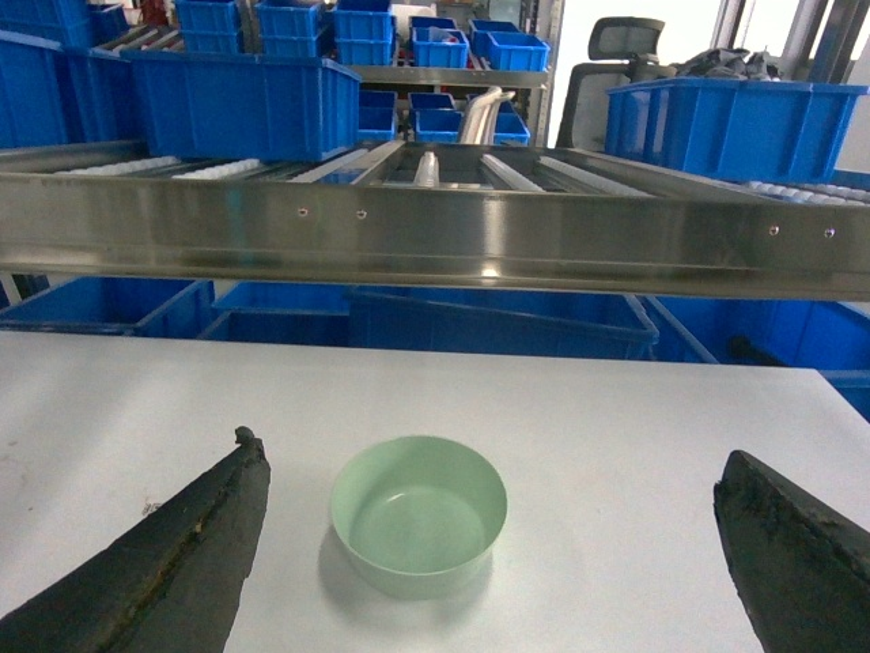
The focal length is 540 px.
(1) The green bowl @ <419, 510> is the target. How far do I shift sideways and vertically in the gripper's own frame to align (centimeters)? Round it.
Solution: left 3 and down 25
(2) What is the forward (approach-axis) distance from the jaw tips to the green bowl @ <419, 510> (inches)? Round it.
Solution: 8
